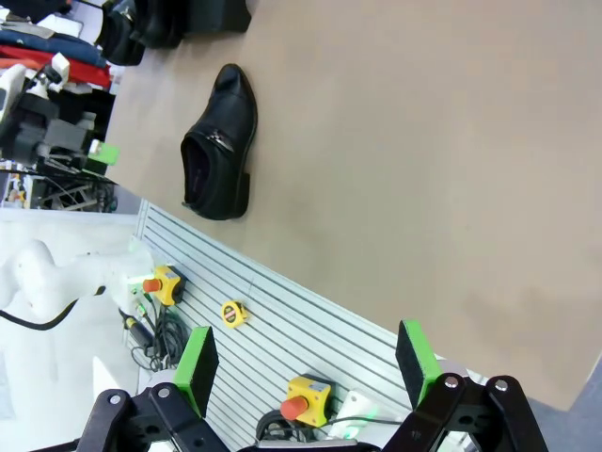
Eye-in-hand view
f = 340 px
Query: Along the viewing direction, how far away is the shoe at pixel (217,144) in cm?
Result: 48.4cm
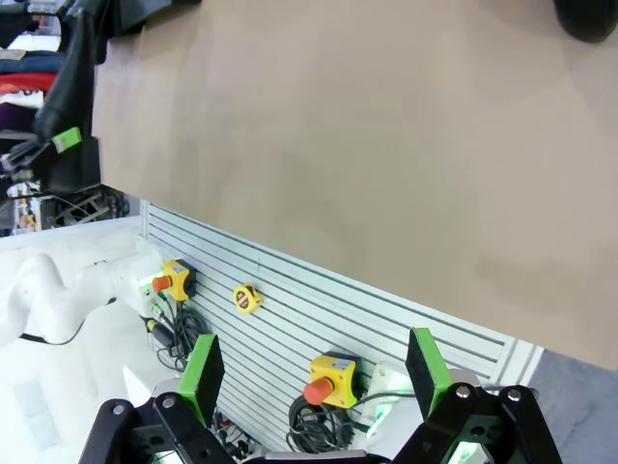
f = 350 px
Query: Along the viewing direction, how far away is the tan table at pixel (337,146) in cm?
Result: 38.8cm
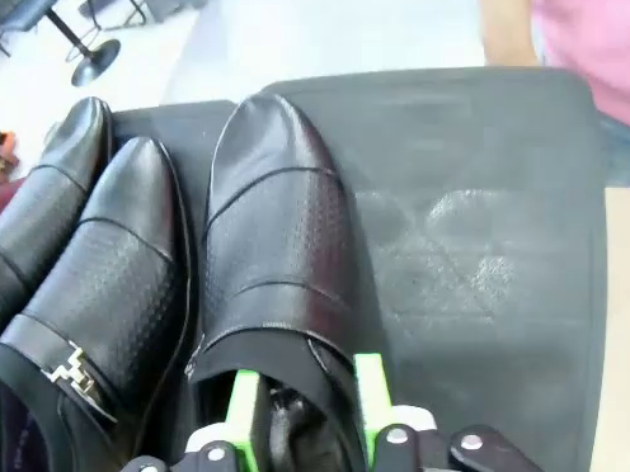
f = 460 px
Query: Along the viewing direction, how far away is the stand at pixel (468,237) in cm?
Result: 23.6cm
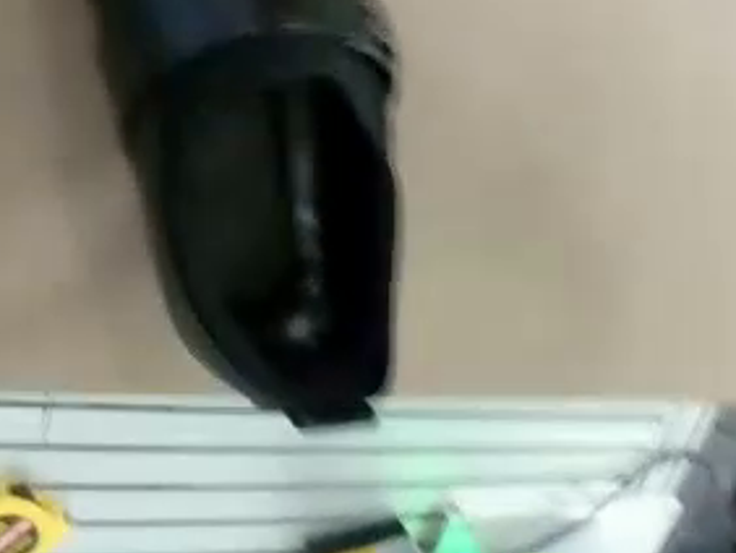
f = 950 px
Query: Along the viewing direction, how far away is the shoe at pixel (236,66) in cm?
Result: 21.1cm
